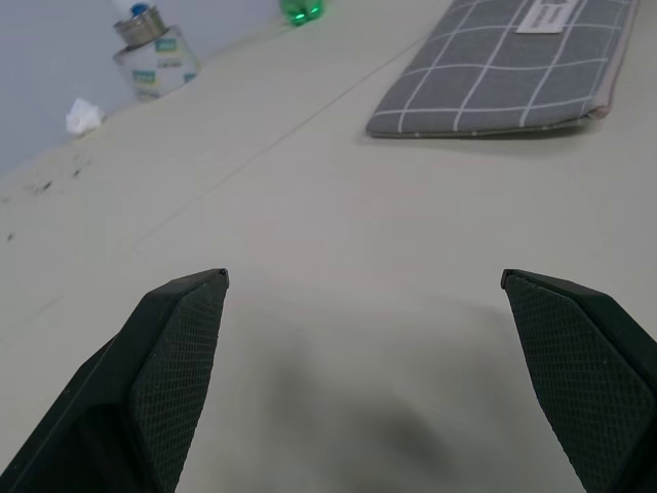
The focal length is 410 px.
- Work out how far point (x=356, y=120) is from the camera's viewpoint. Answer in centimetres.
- Approximately 28.2 centimeters.
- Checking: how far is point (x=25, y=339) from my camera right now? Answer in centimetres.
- Approximately 22.3 centimeters.
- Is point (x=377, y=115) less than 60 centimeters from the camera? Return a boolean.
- true
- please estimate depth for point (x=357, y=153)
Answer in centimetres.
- That's 25.1 centimeters.
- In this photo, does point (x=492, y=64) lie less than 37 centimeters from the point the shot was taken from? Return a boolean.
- true
